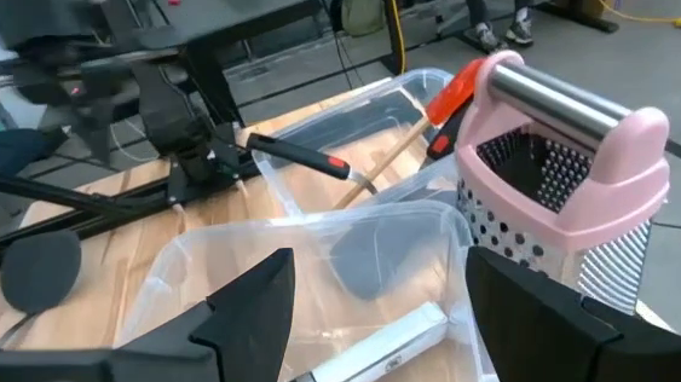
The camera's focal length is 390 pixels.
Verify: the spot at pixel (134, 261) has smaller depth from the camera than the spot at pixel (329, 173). No.
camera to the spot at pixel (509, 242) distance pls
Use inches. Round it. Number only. 10
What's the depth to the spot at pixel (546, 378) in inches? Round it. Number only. 3
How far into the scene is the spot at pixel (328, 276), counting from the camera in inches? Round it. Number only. 16
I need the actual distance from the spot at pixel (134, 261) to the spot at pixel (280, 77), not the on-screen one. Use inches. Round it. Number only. 121
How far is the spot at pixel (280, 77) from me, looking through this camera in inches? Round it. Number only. 135
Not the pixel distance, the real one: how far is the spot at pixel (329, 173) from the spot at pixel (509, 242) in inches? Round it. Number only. 10
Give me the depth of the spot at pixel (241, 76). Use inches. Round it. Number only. 144
